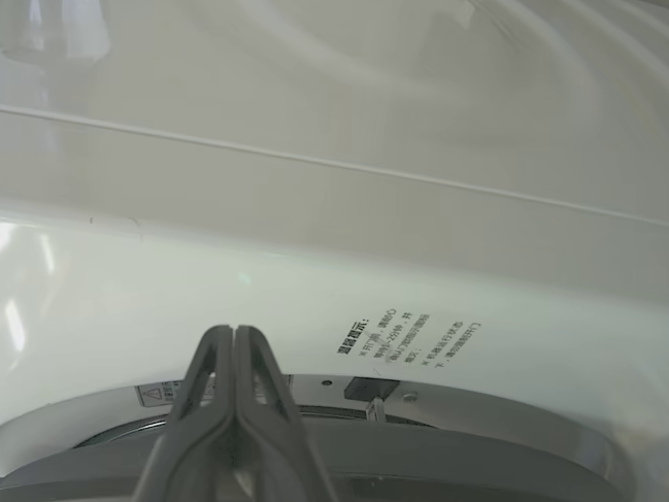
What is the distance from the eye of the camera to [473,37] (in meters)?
0.32

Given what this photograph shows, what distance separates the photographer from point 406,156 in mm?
214

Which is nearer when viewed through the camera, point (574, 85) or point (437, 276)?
point (437, 276)

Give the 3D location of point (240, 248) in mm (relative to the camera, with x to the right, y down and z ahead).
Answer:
(-29, -1, 157)

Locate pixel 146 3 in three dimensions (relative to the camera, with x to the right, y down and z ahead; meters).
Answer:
(-0.089, -0.120, 0.235)

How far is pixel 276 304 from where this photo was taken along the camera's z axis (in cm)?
17.0

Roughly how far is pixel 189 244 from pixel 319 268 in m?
0.04

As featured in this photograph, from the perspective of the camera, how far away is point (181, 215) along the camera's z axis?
155 millimetres

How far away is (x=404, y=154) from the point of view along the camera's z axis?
215mm

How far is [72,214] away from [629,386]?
8.56 inches

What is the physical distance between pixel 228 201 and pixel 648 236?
0.547 ft

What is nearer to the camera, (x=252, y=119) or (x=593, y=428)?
(x=252, y=119)

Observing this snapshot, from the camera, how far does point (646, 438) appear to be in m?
0.26

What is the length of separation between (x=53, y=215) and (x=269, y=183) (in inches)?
2.85

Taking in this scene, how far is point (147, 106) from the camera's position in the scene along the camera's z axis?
7.22 inches

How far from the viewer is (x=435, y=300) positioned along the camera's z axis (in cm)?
17.7
